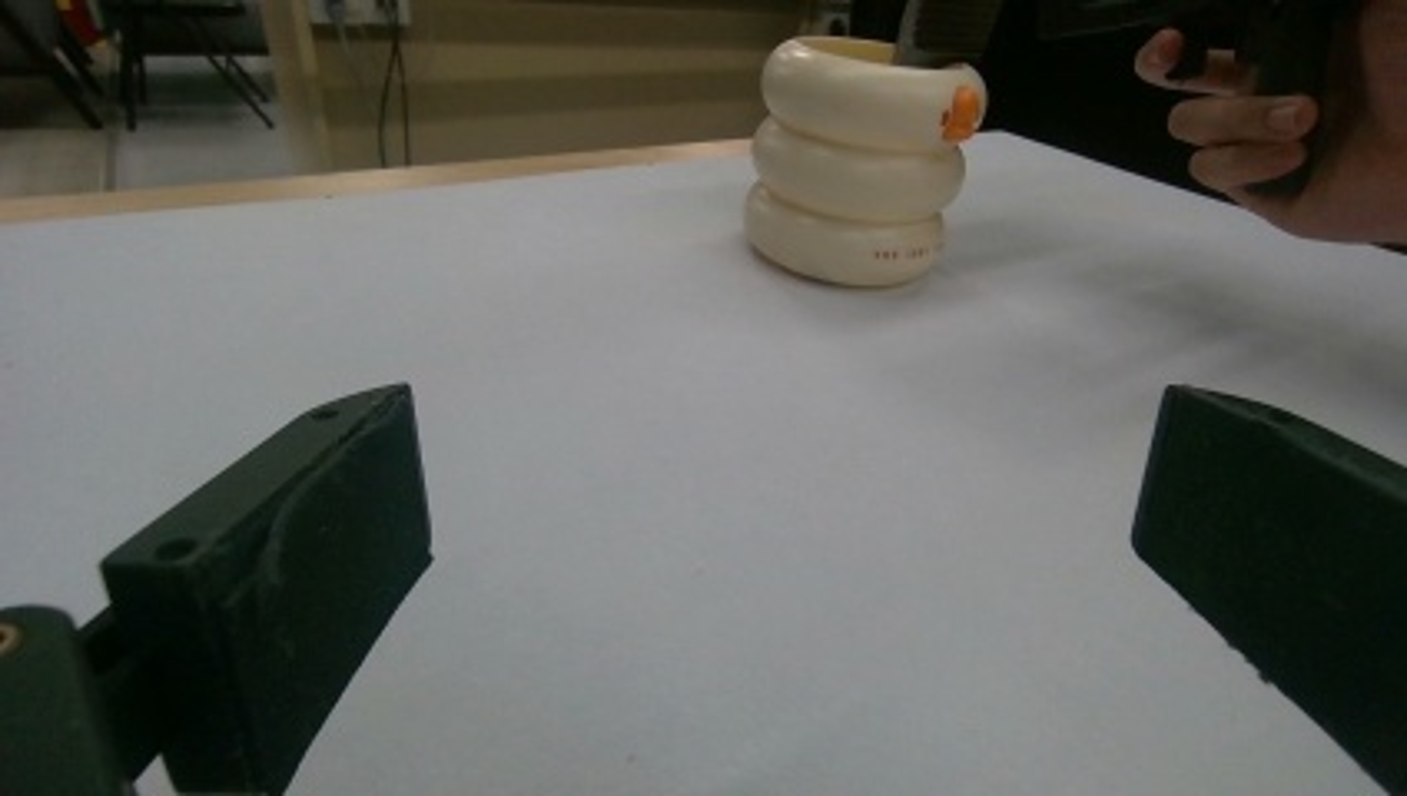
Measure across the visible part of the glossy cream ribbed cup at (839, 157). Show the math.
True size ≈ 9.4 cm
Edge pixels: (759, 134), (956, 192)
Size in pixels = sqrt((956 - 759)^2 + (192 - 134)^2) = 205 px
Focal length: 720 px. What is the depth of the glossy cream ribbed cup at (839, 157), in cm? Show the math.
Depth = focal length * true size / size in pixels = 720 * 9.4 / 205 = 33.0 cm
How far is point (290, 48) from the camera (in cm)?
138.1
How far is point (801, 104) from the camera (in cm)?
31.2
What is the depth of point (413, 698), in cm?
15.2
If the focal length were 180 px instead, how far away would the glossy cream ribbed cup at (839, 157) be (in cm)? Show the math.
Depth = focal length * true size / size in pixels = 180 * 9.4 / 205 = 8.3 cm
